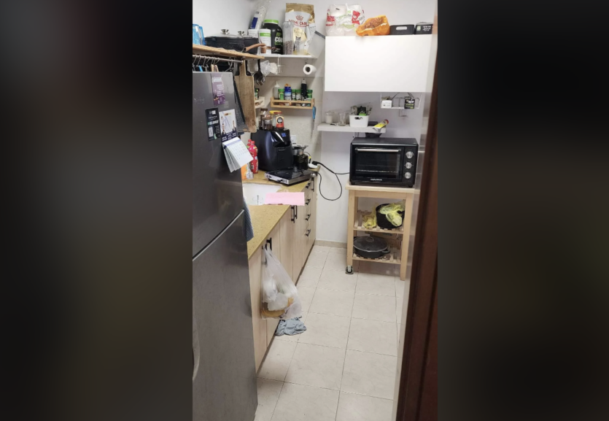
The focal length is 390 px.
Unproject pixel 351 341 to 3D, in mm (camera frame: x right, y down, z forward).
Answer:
(294, 807, 2437)

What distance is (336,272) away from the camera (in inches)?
130

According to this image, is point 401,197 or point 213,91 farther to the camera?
point 401,197

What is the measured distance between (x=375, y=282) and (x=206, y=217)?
7.16ft

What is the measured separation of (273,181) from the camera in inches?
118

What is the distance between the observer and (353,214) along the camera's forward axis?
317 centimetres

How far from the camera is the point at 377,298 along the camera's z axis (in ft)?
9.65

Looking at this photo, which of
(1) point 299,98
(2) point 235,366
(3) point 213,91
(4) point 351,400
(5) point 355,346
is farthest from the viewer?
(1) point 299,98

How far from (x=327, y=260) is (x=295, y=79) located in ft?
5.37

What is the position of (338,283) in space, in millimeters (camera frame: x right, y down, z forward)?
(269, 583, 3138)

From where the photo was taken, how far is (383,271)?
3.35 m

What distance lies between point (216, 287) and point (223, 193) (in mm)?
322

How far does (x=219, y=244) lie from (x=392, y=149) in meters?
1.94

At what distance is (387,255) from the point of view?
3297 mm

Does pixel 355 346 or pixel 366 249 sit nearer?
pixel 355 346

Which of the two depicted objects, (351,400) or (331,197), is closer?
(351,400)

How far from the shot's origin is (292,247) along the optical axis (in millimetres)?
2818

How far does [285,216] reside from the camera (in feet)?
8.47

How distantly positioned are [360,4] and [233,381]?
2994 millimetres

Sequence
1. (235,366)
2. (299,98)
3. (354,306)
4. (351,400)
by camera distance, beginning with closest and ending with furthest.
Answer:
(235,366) → (351,400) → (354,306) → (299,98)

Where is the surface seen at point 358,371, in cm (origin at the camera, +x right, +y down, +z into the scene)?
(30, 88, 217)

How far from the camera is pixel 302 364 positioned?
2226mm

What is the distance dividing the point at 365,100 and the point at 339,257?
1422mm
